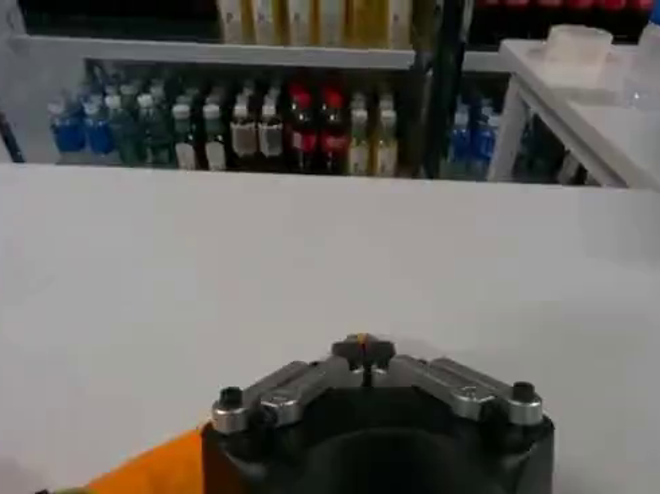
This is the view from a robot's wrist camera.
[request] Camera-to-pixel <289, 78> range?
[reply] 1192 mm
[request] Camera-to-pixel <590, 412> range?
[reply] 198 mm
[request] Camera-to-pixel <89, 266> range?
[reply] 279 mm
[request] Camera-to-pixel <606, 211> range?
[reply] 341 mm
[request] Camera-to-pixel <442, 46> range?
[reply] 888 mm
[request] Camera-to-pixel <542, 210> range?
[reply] 339 mm
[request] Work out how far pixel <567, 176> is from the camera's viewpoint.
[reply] 1112 mm
